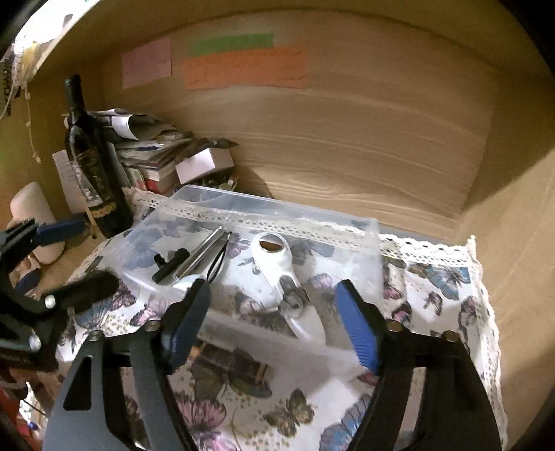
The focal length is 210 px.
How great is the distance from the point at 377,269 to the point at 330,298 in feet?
0.261

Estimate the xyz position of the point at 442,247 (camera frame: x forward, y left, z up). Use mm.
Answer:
(257, -267, -28)

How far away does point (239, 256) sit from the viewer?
0.279 metres

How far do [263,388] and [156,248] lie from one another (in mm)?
232

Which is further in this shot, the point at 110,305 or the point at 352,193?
the point at 352,193

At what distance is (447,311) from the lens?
197 mm

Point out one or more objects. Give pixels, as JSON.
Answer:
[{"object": "clear bin", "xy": [364, 229]}]

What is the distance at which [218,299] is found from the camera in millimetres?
226

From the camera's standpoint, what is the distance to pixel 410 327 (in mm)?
190

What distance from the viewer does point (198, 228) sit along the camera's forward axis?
0.318 meters

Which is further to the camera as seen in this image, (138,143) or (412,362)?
(138,143)

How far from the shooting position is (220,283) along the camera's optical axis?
0.245 meters

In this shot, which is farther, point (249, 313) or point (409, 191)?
point (409, 191)

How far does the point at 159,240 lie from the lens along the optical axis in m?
0.292

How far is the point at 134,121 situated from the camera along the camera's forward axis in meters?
0.261

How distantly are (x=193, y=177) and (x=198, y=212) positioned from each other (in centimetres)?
5.6

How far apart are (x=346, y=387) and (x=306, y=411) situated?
4.4cm

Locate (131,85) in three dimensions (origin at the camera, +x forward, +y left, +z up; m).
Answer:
(0.300, 0.299, 0.306)
